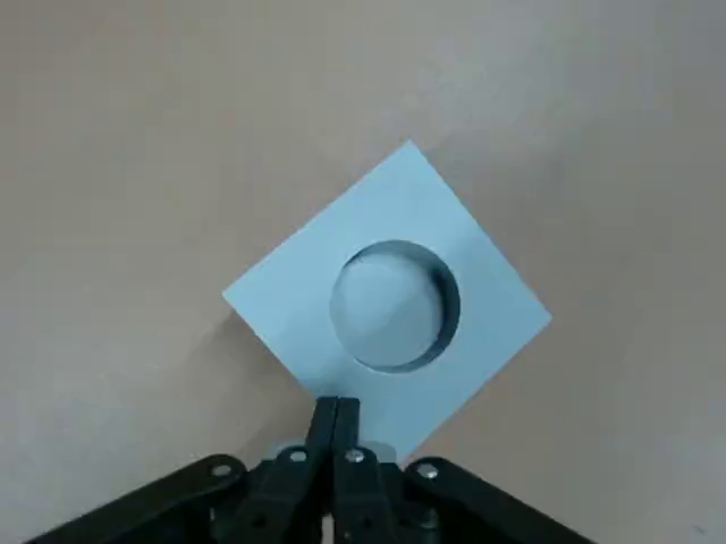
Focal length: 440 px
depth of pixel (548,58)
260 millimetres.
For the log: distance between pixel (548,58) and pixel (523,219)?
98 millimetres.
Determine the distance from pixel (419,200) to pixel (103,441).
202 millimetres.
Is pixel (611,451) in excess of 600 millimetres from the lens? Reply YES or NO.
NO.
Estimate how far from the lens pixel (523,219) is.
257 millimetres.
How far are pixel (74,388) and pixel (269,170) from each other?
151 millimetres.
